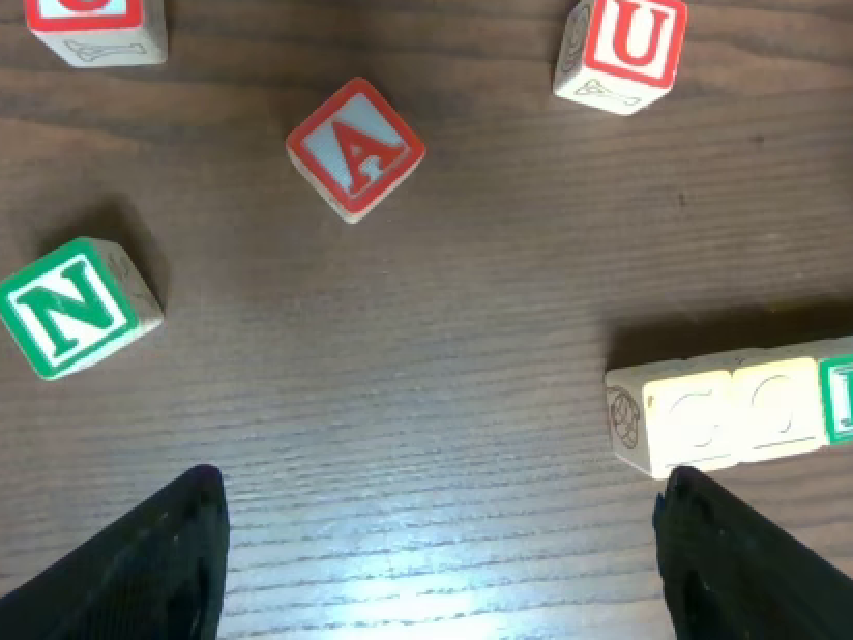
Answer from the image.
Wrist camera view: which way, up or down, to aim the gripper at the red-faced cube at (x=94, y=9)?
up
What forward advance puts the fingertips level with the red-faced cube at (x=94, y=9), in inches?
4.8
Camera view: the turtle drawing at (x=624, y=411) left or right of the gripper?
right
How far ahead, along the approach direction, is the green-lettered cube at (x=75, y=305) from the gripper fingers, in inches?
3.4
How far forward until the jaws are level with the turtle drawing at (x=624, y=411), in inches?
4.2
Would you need to slide right to line up with the green-lettered cube at (x=75, y=305)?
No
